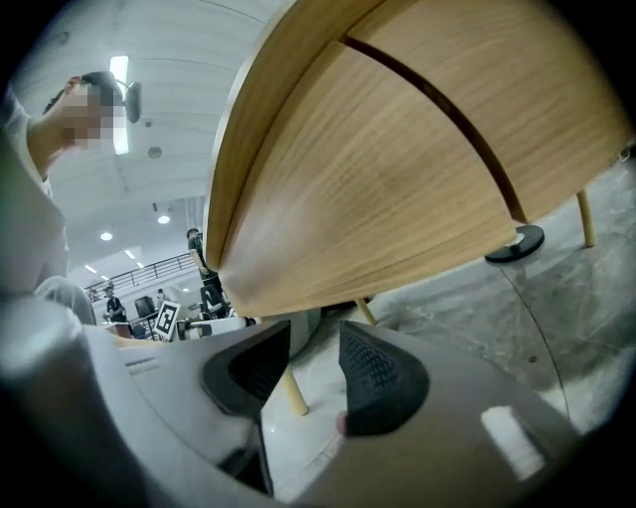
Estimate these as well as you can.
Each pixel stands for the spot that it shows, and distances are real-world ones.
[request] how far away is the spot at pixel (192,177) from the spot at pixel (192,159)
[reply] Somewhere around 0.40 m.
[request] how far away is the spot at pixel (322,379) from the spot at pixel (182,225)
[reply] Somewhere around 7.93 m.
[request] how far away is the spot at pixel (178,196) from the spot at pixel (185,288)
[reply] Somewhere around 5.55 m.
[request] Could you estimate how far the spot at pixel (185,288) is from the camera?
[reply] About 5.43 m from the camera.
